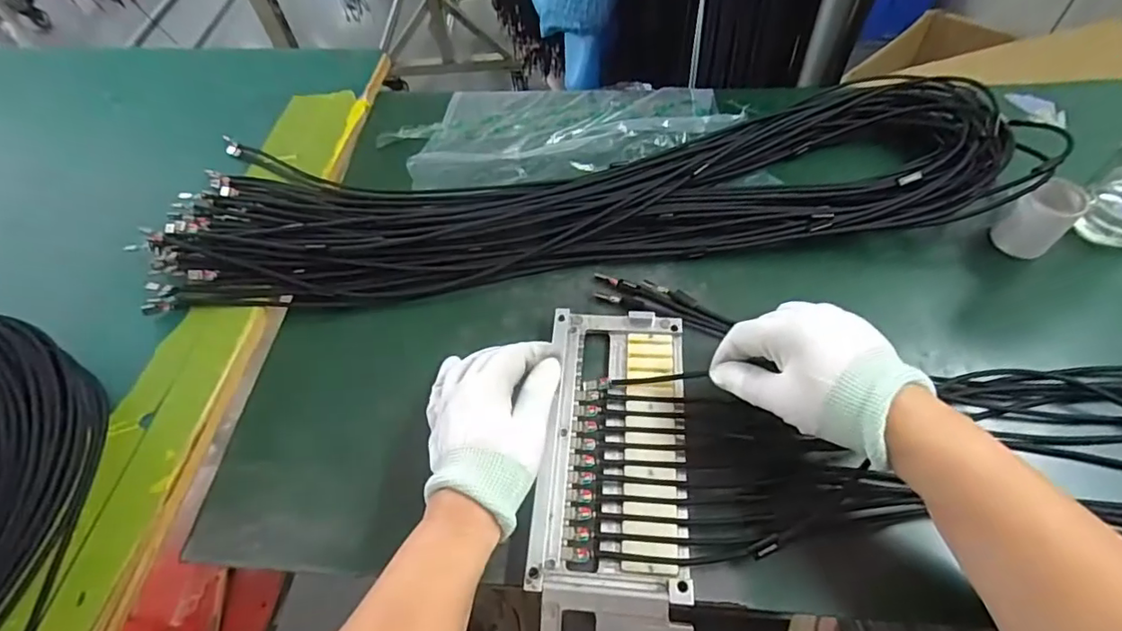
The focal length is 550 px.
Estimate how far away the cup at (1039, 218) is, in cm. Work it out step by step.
Edges: (1003, 253), (1076, 183)
Physical span ≈ 8.1 cm
Apparent span = √((1076 − 1003)² + (253 − 183)²) = 101 px
Depth = focal length × physical span ÷ apparent span = 550 × 8.1 ÷ 101 = 44.1 cm
